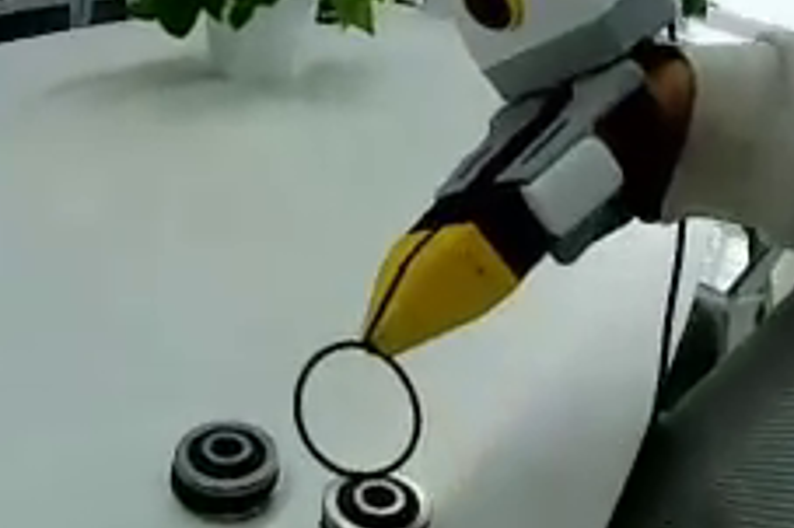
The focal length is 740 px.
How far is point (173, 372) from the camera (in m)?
0.362
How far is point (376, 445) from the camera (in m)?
0.336
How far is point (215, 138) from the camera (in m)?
0.695
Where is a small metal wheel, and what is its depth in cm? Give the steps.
Pixel: (222, 459)
Opposite edges: (173, 470), (278, 470)
Span in the image = 278 - 173 = 105 px
Actual span ≈ 4.2 cm
Distance from the camera = focal length · actual span / span in the image = 740 · 4.2 / 105 = 29.6 cm
